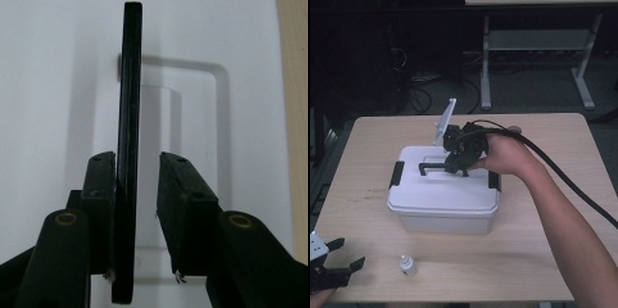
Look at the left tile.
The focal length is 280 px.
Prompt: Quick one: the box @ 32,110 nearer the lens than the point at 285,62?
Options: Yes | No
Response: Yes

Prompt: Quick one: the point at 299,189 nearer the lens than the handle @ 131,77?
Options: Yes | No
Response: No

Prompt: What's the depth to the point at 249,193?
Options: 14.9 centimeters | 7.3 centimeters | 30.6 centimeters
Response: 14.9 centimeters

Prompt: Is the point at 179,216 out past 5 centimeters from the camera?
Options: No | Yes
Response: Yes

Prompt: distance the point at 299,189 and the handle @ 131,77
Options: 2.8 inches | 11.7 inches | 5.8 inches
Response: 11.7 inches

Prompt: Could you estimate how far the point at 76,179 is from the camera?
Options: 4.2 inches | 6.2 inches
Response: 4.2 inches

